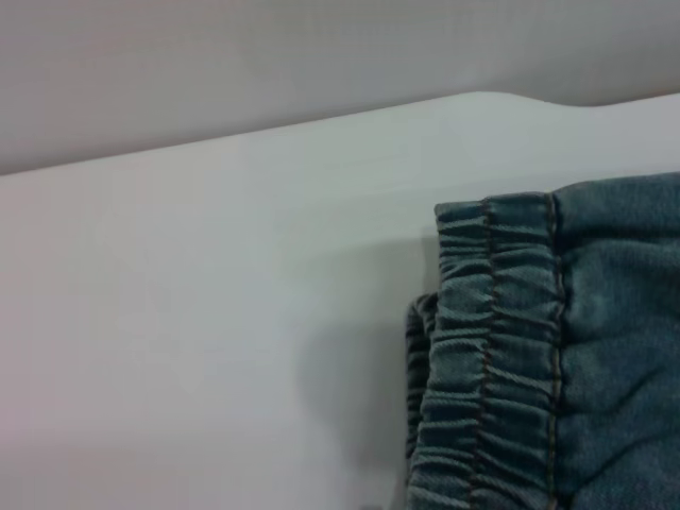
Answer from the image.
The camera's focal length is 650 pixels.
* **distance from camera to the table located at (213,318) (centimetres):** 25.8
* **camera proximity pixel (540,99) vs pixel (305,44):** pixel (305,44)
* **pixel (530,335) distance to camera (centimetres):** 19.9
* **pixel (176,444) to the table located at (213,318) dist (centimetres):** 5.0
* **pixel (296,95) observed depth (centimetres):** 29.5
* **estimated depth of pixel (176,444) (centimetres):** 23.3
